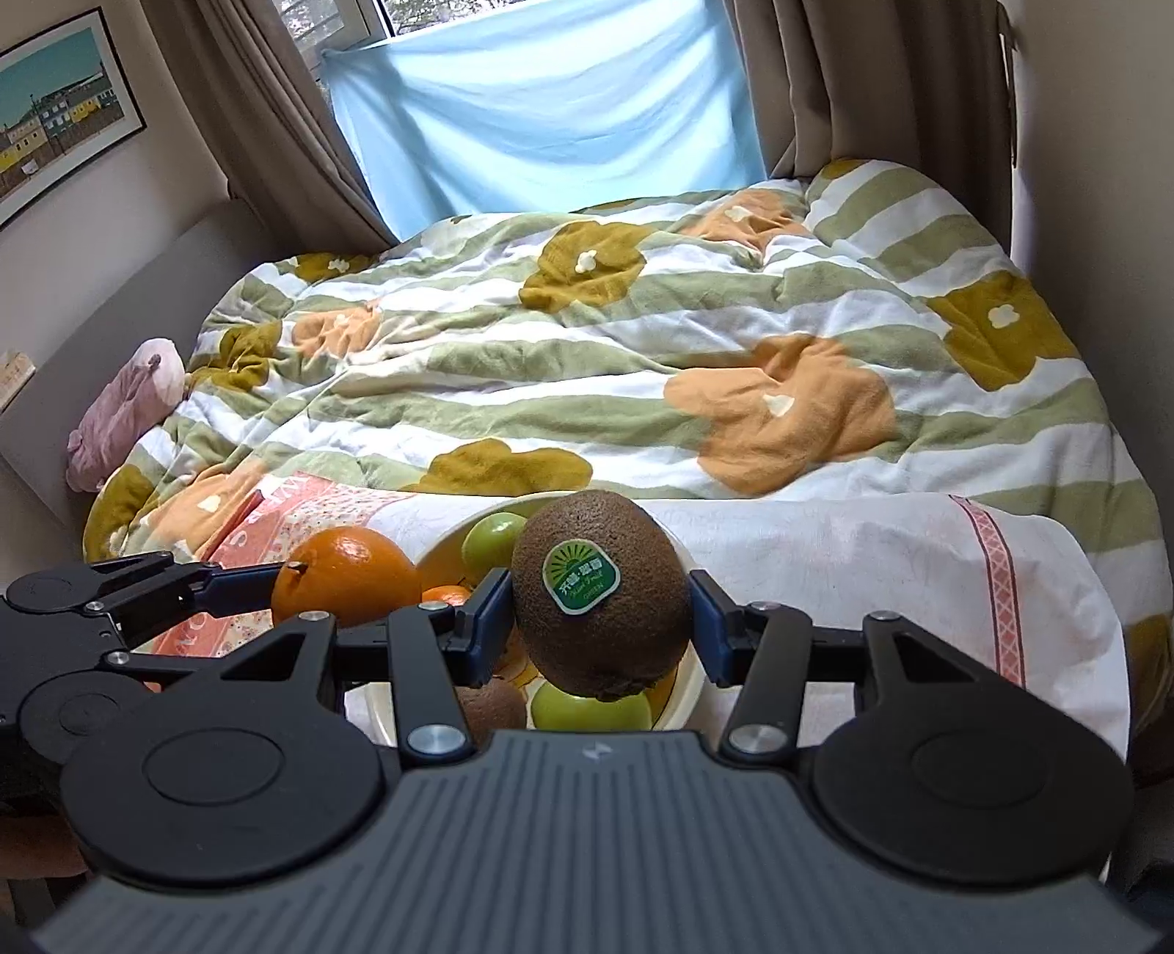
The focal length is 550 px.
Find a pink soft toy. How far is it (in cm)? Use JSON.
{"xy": [144, 392], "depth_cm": 90.0}
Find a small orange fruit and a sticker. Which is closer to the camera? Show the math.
Small orange fruit: at (352, 574), depth: about 17.1 cm
Sticker: at (580, 574), depth: about 12.4 cm
Depths: 12.4 < 17.1
Closer to the camera: sticker
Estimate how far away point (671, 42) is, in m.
1.066
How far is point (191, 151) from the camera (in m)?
1.194
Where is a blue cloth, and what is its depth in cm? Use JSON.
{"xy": [540, 104], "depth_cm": 125.4}
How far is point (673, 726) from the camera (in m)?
0.223
